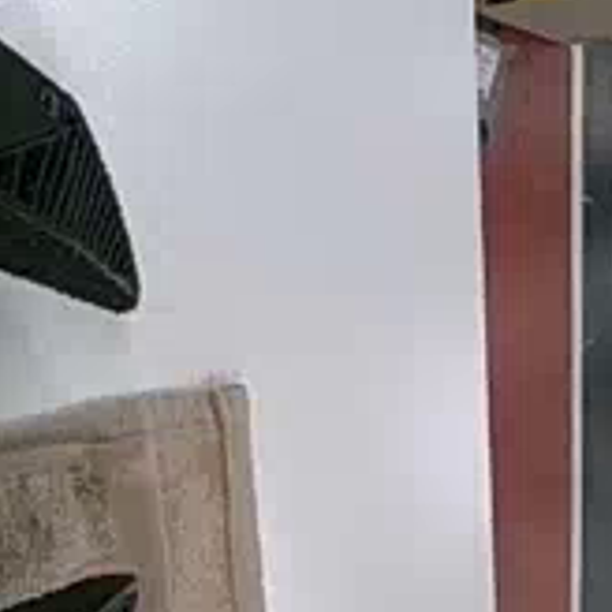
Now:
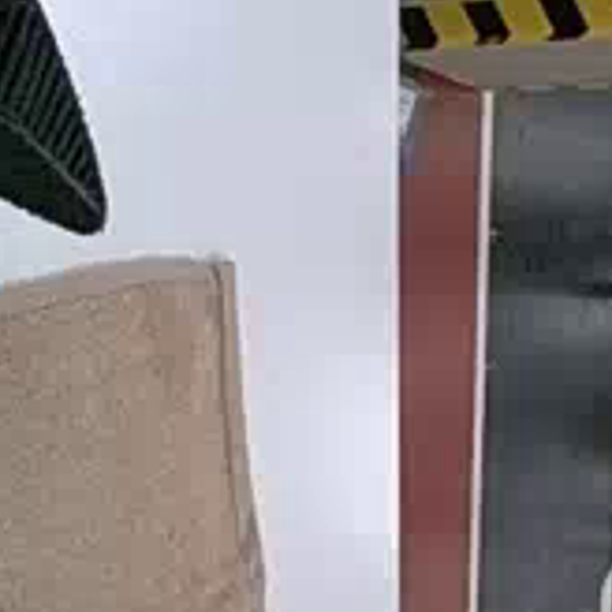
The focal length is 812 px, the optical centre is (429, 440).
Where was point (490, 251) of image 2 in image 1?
[584, 221]
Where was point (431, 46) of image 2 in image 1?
[513, 0]
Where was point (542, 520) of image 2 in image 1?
out of view
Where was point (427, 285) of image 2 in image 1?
[517, 260]
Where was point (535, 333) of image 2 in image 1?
out of view
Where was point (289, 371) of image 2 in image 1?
[321, 415]
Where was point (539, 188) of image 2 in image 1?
out of view
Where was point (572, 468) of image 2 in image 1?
out of view
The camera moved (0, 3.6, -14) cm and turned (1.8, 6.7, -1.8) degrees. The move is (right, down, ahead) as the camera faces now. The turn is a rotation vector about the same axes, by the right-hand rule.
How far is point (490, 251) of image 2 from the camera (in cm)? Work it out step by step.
In image 1: (584, 221)
Lens distortion: small
With the camera's turn undone = (584, 221) rotated by (-1.8, -6.7, 1.8) degrees = (493, 255)
Parallax in y = 255 − 251 = 4 px, too small to triangulate
Depth ≈ 317.6 cm
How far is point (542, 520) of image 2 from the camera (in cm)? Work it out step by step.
In image 1: out of view, so can't triangulate
Depth ≈ 437.6 cm
